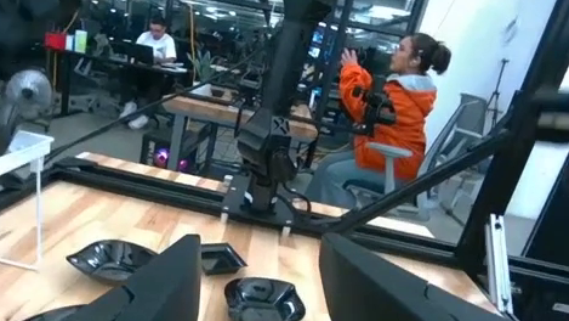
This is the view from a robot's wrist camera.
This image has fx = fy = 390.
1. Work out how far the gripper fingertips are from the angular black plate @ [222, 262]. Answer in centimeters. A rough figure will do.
42 cm
